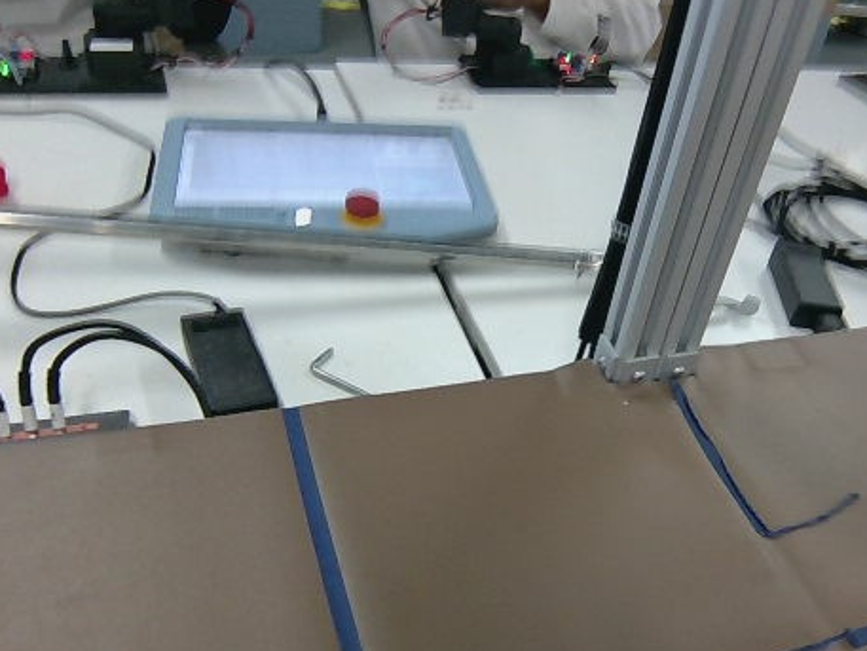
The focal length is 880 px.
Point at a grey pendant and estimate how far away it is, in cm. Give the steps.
Pixel: (323, 173)
Endpoints: (155, 176), (489, 186)
Size in pixels = √((489 − 155)² + (186 − 176)²) = 334 px
Actual size ≈ 29.5 cm
Distance from the camera = focal length × actual size ÷ size in pixels = 880 × 29.5 ÷ 334 = 77.7 cm
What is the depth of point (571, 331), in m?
0.756
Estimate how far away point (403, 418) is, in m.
0.535
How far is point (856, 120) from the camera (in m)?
1.240
